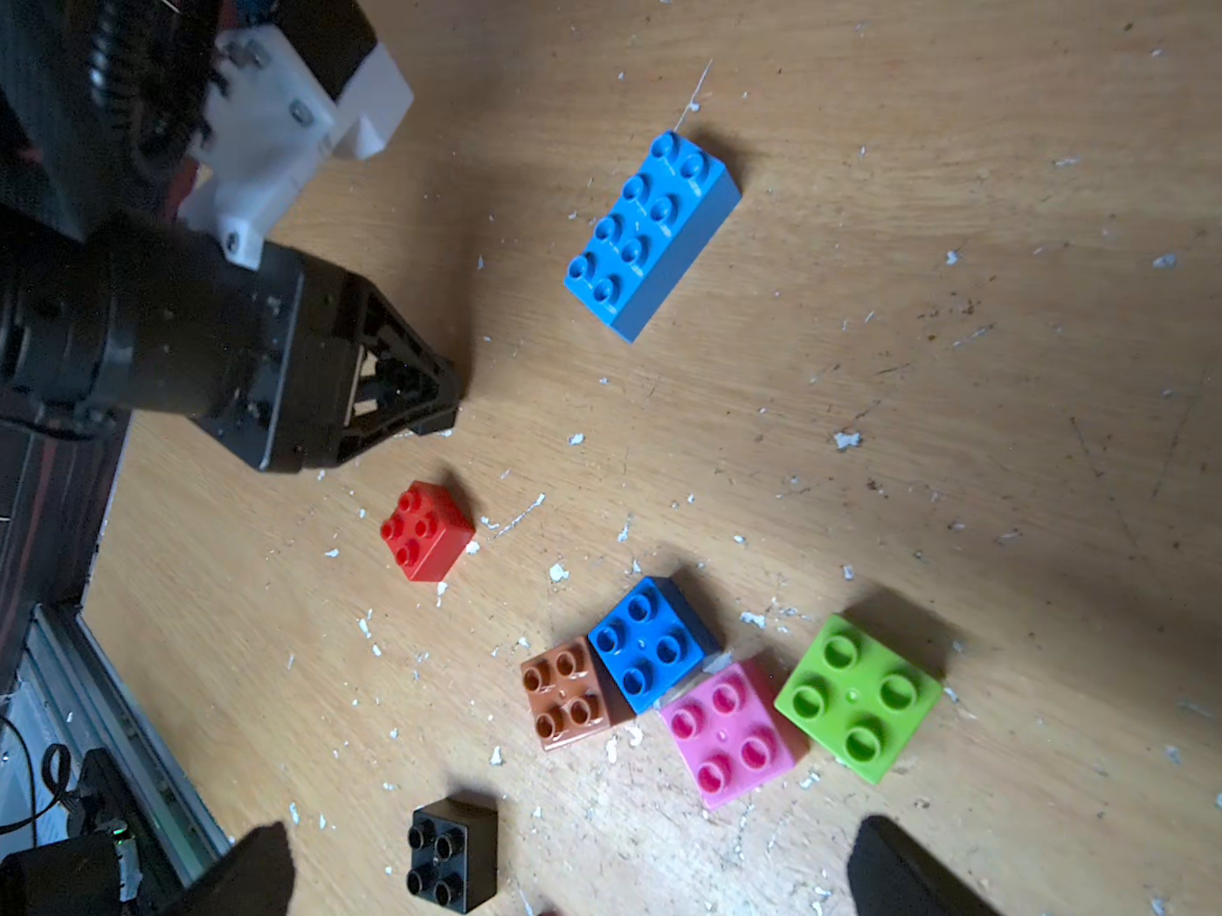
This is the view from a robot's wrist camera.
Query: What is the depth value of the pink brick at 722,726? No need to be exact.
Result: 18 cm
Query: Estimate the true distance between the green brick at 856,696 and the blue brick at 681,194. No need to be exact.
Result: 17 cm
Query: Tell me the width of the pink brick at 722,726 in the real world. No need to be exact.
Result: 3 cm
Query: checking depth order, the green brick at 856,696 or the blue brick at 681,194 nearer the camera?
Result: the green brick
